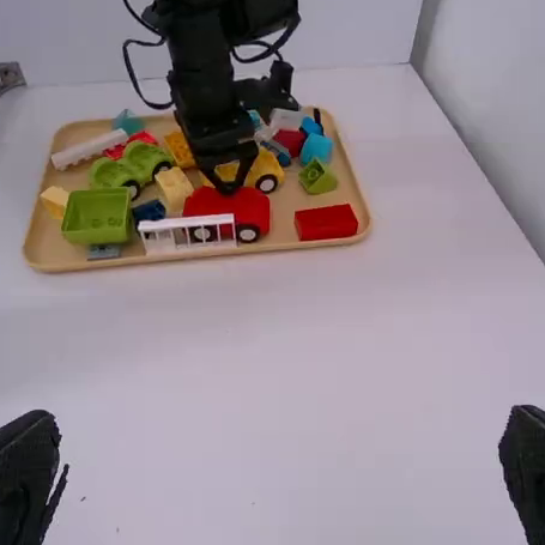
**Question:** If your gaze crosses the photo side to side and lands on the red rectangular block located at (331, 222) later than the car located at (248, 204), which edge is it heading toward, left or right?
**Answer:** Right

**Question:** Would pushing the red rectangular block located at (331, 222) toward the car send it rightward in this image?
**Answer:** No

